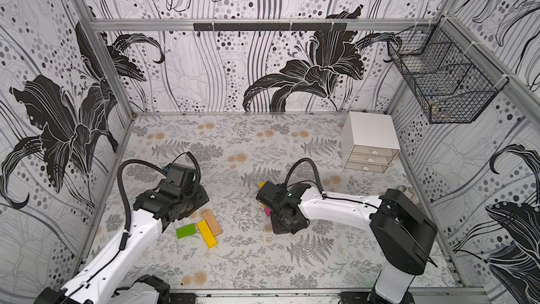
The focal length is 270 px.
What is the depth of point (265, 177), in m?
1.029
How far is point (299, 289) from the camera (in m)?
0.786
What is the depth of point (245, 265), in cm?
83.1
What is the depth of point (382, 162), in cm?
98.6
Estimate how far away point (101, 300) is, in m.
0.423
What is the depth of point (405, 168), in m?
1.071
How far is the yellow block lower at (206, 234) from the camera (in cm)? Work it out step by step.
True size ~ 9.4 cm
Opposite edges: (199, 221), (213, 247)
Size in the image = sqrt((213 - 199)**2 + (247 - 221)**2) = 30 px
Depth = focal length * true size / size in the image = 270 * 9.4 / 30 = 84.6 cm
